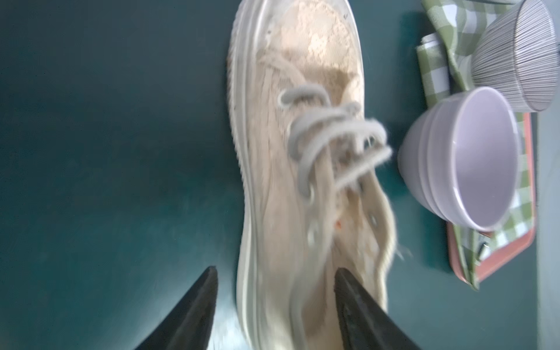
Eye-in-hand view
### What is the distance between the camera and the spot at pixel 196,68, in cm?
13.2cm

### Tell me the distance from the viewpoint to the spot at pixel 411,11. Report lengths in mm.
214mm

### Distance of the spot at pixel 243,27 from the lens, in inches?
4.8in

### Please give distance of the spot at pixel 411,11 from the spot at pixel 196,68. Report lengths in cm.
23.8cm

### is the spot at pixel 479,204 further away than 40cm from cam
No

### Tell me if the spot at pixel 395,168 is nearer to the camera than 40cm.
Yes

